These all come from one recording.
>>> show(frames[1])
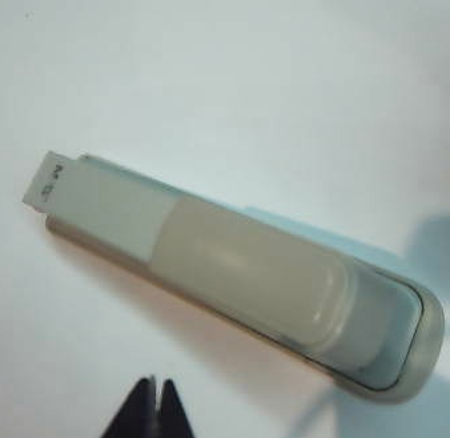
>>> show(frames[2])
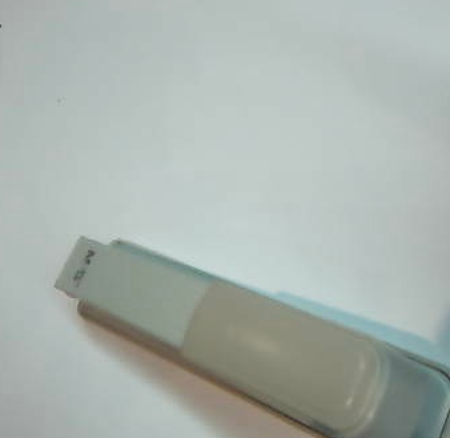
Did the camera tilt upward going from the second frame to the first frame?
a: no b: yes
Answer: a: no
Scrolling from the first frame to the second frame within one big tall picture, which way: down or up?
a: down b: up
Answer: b: up
